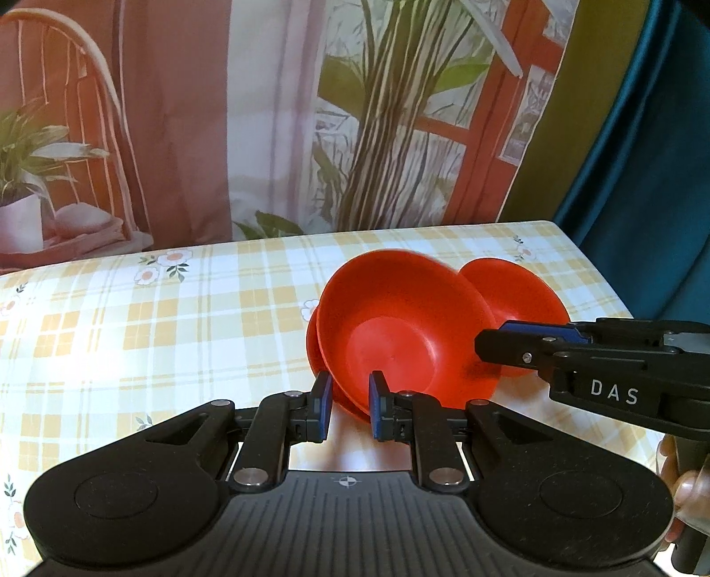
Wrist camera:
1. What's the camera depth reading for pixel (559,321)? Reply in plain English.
Pixel (559,321) sits about 0.239 metres away.
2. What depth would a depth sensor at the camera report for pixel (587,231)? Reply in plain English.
The depth is 0.499 metres.
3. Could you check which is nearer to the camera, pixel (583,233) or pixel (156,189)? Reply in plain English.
Pixel (156,189) is closer to the camera.
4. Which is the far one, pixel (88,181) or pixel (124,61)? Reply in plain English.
It's pixel (88,181).
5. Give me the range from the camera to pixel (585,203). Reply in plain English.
It's 0.499 metres away.
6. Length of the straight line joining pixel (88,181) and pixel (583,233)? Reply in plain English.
My estimate is 0.797 metres.
